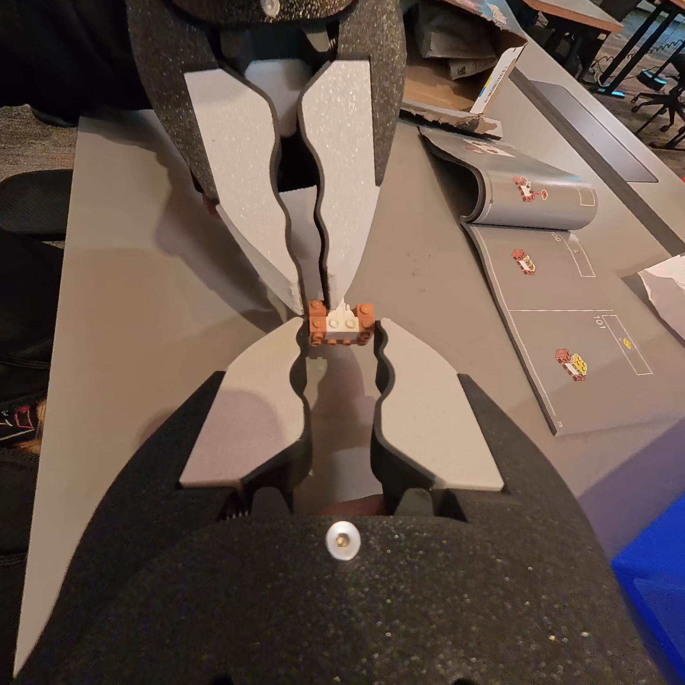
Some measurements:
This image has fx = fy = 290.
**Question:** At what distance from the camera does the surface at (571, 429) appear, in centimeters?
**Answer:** 19.2 cm

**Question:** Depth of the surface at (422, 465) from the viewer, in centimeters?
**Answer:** 6.6 cm

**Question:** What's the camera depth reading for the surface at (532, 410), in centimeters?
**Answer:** 19.4 cm

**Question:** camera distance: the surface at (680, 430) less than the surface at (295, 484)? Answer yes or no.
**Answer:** No

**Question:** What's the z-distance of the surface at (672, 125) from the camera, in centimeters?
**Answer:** 332.5 cm

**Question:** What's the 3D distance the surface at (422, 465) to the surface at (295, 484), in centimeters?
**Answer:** 3.3 cm

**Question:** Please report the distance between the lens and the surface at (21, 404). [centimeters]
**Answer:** 15.3 cm

